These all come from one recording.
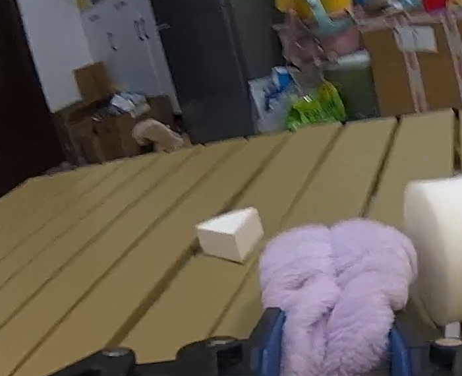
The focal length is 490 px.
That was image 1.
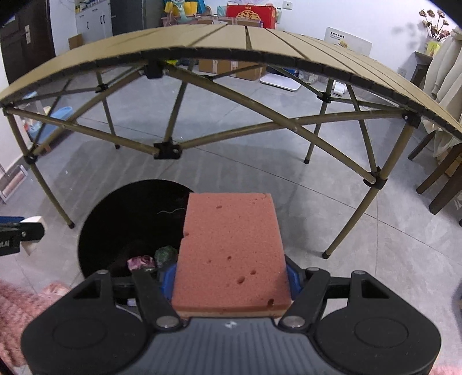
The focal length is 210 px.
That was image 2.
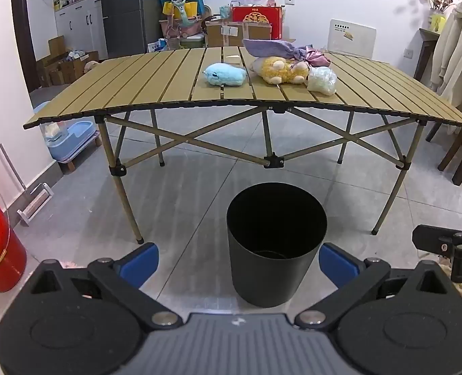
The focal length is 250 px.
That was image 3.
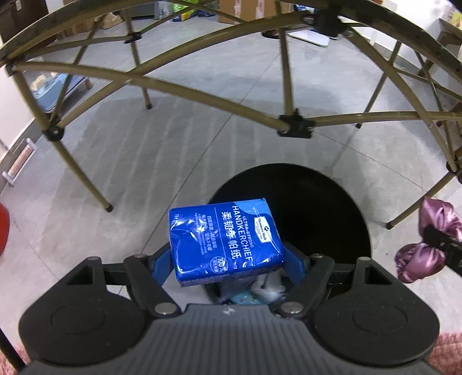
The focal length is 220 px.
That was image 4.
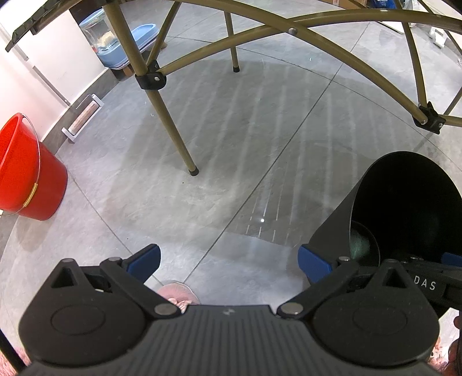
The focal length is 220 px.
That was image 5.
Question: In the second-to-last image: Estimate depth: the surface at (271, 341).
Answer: 0.05 metres

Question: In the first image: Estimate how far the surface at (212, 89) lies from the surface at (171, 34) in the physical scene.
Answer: 0.37 metres

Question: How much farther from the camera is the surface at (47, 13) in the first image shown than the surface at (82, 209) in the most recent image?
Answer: 2.69 metres

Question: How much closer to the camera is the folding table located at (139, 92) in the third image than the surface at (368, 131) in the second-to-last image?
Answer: 0.24 metres

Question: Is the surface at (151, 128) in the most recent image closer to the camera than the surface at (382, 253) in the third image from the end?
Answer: Yes

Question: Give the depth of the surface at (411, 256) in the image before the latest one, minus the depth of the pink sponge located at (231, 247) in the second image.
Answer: 0.05 metres

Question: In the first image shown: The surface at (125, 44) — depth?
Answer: 3.13 metres

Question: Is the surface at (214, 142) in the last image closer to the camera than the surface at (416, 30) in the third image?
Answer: Yes

